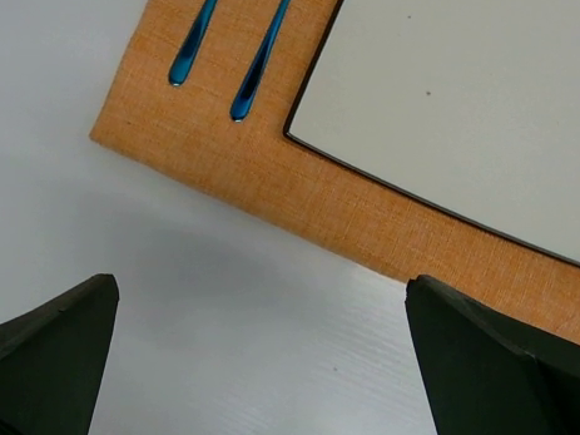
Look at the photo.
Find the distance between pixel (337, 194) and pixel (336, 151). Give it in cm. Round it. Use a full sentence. In the real scene, pixel (337, 194) and pixel (336, 151) are separated by 3 centimetres, point to point.
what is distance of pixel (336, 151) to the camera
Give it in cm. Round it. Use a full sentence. The scene depth at pixel (336, 151) is 30 centimetres.
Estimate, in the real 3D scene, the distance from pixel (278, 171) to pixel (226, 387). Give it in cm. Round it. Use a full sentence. A straight line from pixel (278, 171) to pixel (226, 387) would be 15 centimetres long.
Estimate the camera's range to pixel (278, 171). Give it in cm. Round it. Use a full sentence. In this image, the depth of pixel (278, 171) is roughly 31 centimetres.
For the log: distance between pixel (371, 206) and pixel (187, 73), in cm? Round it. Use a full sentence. Pixel (187, 73) lies at a distance from pixel (371, 206) of about 15 centimetres.
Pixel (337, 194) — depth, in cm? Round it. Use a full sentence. The camera's distance to pixel (337, 194) comes out to 31 centimetres.
